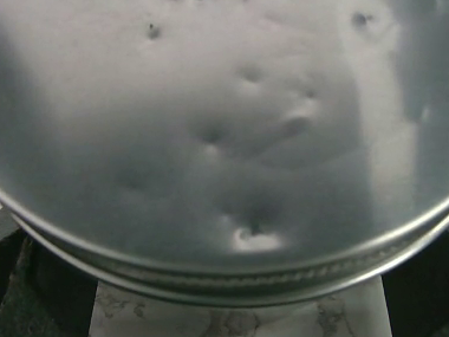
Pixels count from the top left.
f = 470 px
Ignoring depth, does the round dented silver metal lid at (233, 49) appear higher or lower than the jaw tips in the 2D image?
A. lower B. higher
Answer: B
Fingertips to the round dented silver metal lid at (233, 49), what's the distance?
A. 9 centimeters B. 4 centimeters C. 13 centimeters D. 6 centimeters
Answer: A
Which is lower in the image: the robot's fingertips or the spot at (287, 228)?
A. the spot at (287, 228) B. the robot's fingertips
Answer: A
